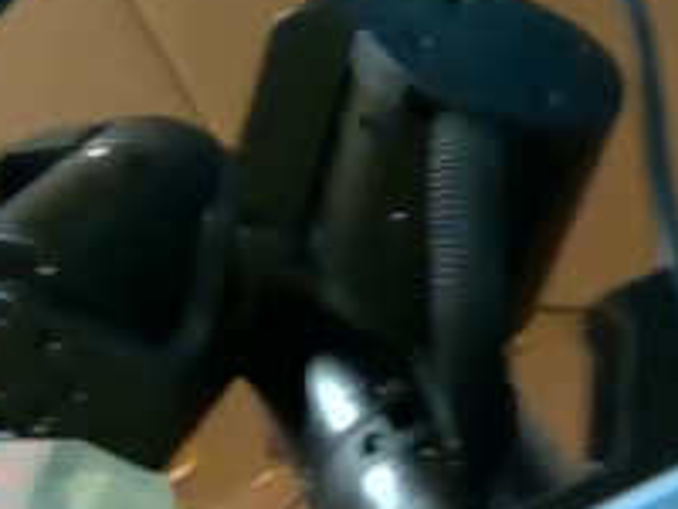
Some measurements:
Point (113, 52) — depth?

0.967 meters

Need the closer of point (55, 49) and point (516, 212) to the camera.

point (516, 212)

Estimate the camera's range to point (127, 303).

0.249 meters

Which is further into the scene, point (405, 140) or point (79, 425)?

point (79, 425)

How much distance lies between point (405, 140) and point (79, 425), point to point?

0.106 meters

